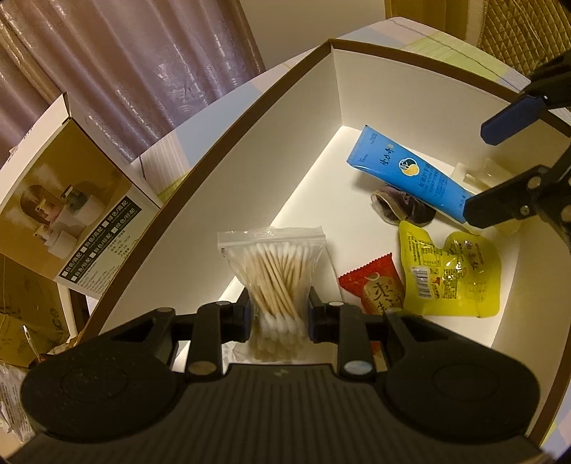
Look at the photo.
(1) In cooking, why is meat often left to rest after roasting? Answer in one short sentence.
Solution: Resting helps the meat keep its juices when it is cut.
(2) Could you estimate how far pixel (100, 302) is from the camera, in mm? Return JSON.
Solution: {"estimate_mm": 130}
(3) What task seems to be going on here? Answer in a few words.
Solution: Picking up or placing a bagged item
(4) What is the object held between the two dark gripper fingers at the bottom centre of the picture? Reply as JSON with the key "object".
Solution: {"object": "clear plastic zip bag with pale contents"}
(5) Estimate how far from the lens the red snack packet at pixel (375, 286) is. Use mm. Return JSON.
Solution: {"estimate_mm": 186}
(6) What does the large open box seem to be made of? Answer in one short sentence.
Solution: It seems to be made of cardboard with a white inner surface.
